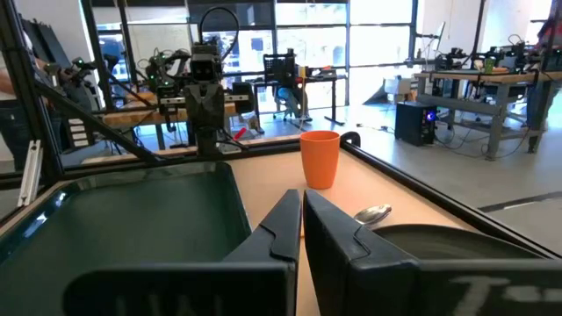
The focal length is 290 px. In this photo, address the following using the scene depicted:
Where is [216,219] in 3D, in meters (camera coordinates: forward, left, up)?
(0.480, 0.106, -0.104)

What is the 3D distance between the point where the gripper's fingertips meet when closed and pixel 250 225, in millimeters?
361

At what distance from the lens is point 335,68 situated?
4.721 m

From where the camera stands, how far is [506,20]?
3.428 m

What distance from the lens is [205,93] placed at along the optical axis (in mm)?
557

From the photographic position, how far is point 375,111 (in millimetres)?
4843

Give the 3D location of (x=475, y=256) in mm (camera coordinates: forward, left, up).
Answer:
(333, -230, -117)

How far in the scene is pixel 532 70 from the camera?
2.670 metres

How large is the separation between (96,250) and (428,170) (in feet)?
9.552

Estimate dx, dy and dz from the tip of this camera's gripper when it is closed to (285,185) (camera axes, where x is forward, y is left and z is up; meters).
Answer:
(0.482, -0.002, -0.041)

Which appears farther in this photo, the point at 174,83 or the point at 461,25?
the point at 461,25

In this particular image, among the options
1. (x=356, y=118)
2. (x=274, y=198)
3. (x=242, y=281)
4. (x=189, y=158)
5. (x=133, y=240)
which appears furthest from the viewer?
(x=356, y=118)

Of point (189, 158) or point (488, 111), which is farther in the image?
point (488, 111)

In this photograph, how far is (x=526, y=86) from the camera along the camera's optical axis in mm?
2820

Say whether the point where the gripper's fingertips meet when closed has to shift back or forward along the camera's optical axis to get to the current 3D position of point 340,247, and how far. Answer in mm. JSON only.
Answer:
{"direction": "back", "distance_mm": 43}

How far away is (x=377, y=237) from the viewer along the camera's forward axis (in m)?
0.070

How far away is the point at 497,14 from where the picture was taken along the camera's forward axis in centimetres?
346.3

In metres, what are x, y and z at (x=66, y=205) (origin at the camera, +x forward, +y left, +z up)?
(0.561, 0.421, -0.097)

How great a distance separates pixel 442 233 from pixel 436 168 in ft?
9.132

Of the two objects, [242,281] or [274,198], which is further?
[274,198]

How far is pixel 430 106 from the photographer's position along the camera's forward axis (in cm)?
339.0

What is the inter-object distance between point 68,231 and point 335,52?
4.932 m

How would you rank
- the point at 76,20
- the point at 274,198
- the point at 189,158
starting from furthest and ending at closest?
the point at 76,20, the point at 189,158, the point at 274,198

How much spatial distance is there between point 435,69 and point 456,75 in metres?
0.431

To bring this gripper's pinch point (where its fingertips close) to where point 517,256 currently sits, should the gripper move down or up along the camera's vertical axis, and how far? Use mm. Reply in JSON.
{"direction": "down", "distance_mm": 94}

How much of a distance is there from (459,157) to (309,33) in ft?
9.754

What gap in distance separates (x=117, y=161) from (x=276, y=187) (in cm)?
44.8
